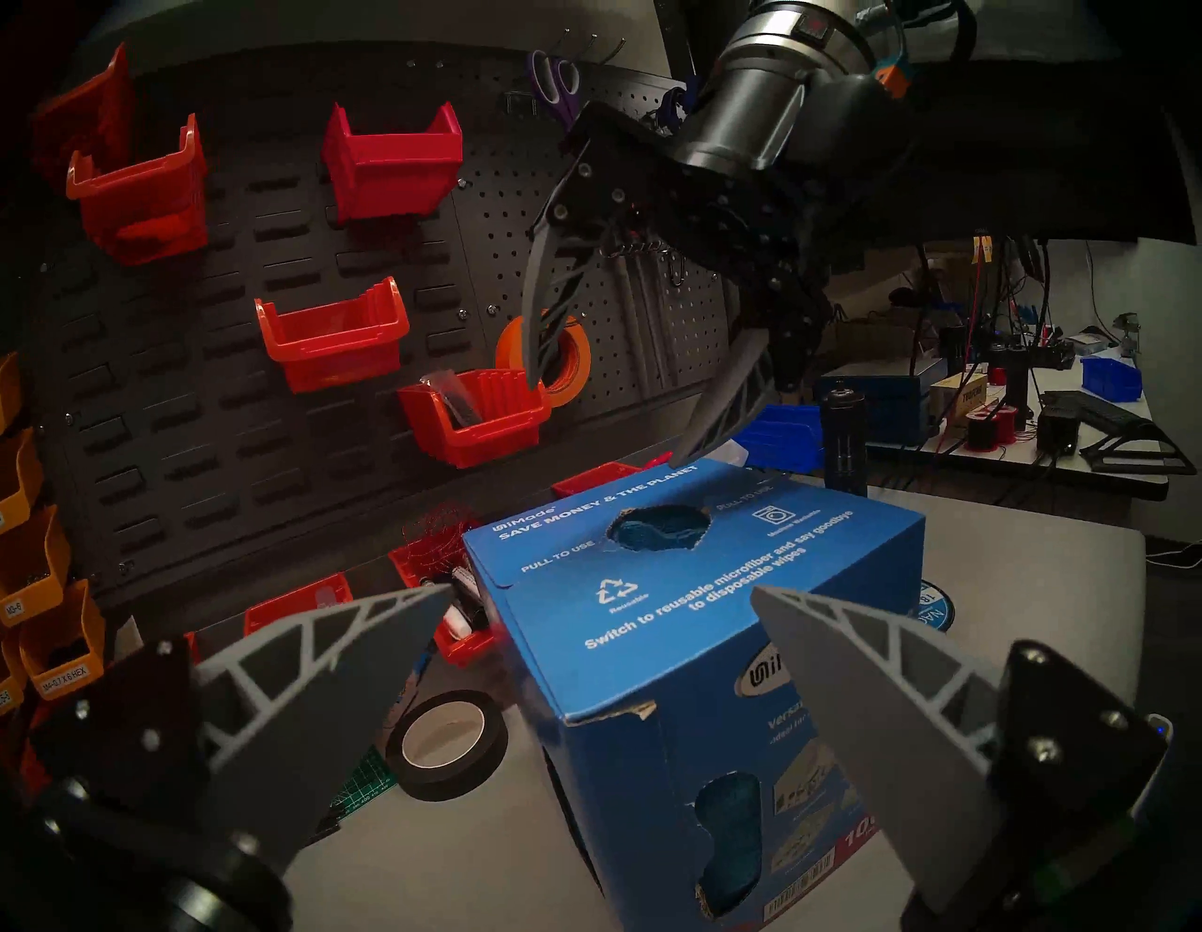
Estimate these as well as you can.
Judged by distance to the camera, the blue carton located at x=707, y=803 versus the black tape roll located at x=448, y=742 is closer.
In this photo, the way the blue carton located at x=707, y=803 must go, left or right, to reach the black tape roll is left.
